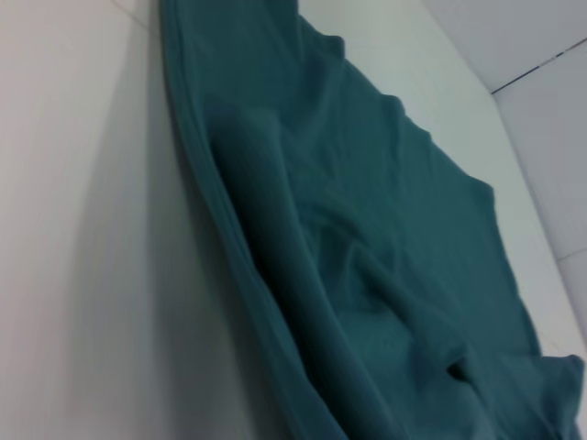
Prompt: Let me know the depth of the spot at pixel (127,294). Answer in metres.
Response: 0.216

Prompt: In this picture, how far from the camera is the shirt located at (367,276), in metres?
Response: 0.372

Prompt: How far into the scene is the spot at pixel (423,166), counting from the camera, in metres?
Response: 0.576

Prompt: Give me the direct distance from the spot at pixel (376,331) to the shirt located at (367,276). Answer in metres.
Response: 0.039

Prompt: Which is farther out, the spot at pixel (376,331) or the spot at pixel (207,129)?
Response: spot at pixel (376,331)

